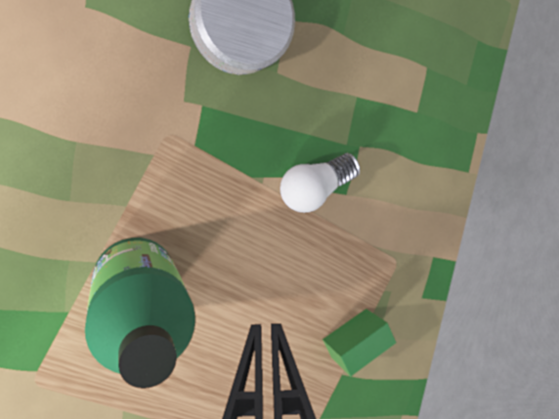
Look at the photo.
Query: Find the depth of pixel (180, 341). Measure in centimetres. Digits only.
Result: 26.0
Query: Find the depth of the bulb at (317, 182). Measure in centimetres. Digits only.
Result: 37.3
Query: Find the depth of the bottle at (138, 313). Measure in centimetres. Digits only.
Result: 24.3
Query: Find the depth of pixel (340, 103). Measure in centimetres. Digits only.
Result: 41.8
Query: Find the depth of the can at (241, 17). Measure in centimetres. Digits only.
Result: 33.6
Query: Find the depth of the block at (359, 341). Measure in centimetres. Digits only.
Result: 42.2
